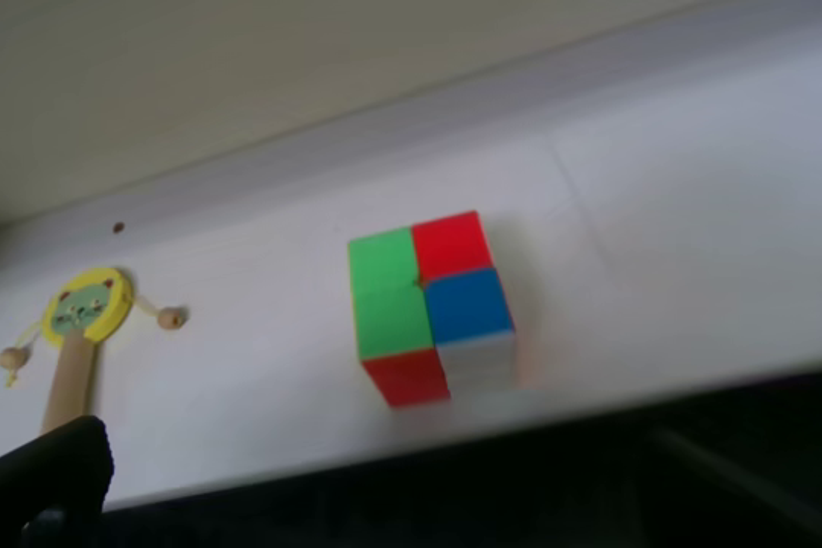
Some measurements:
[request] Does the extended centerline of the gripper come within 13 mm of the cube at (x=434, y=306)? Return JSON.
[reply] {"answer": false}
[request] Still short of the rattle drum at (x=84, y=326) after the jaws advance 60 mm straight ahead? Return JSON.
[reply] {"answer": true}
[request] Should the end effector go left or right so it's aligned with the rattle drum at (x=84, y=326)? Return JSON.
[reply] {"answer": "left"}
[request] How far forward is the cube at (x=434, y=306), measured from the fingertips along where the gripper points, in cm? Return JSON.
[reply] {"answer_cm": 7}
